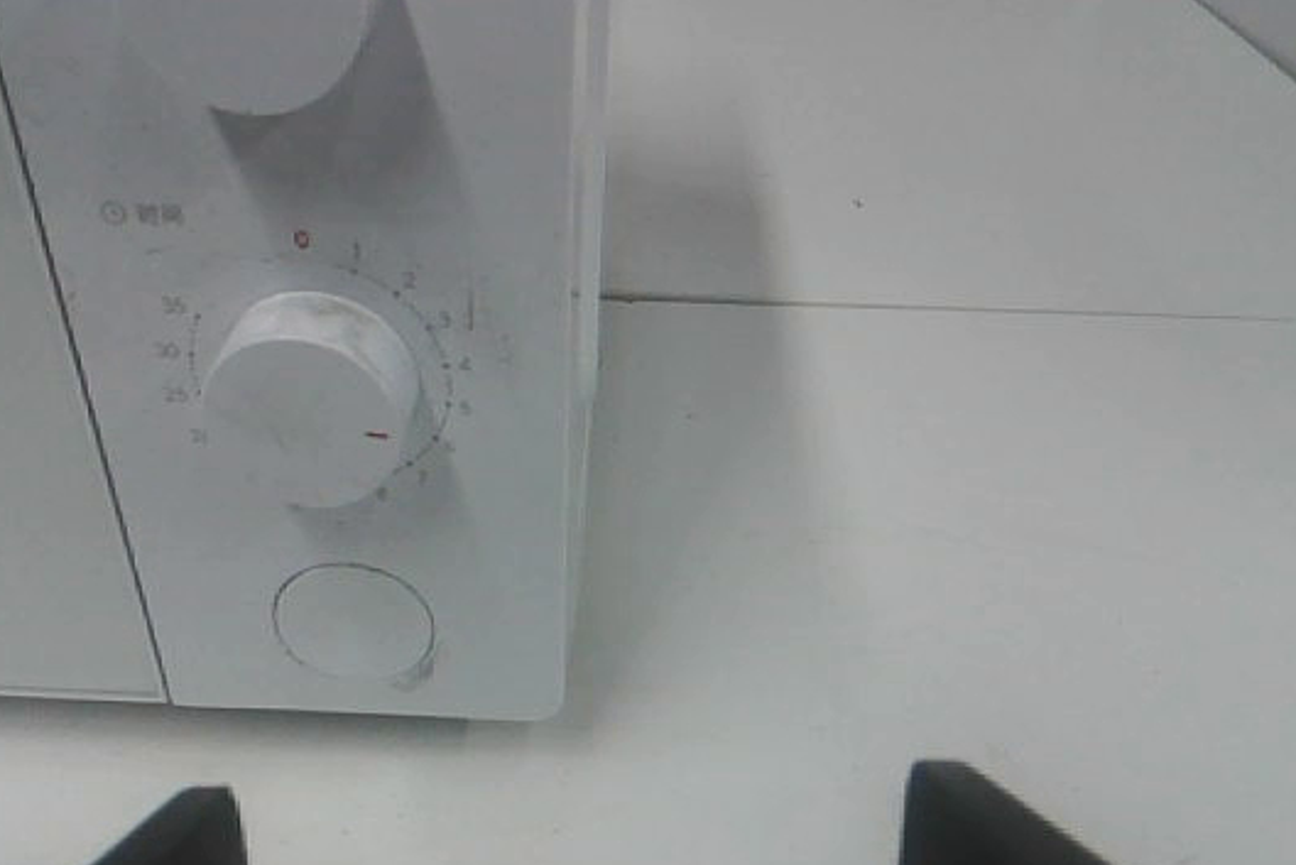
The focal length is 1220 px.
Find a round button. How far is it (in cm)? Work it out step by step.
Location: (349, 621)
Opposite edges: (274, 615), (435, 628)
Span in the image = sqrt((435 - 274)^2 + (628 - 615)^2) = 162 px
Physical span ≈ 3.5 cm
Distance from the camera = focal length * physical span / span in the image = 1220 * 3.5 / 162 = 26.4 cm
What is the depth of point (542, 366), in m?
0.22
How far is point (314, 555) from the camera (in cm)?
25.1
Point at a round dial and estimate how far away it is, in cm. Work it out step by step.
Location: (312, 383)
Opposite edges: (228, 333), (403, 459)
Span in the image = sqrt((403 - 228)^2 + (459 - 333)^2) = 216 px
Physical span ≈ 3.6 cm
Distance from the camera = focal length * physical span / span in the image = 1220 * 3.6 / 216 = 20.3 cm
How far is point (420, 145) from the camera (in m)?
0.20
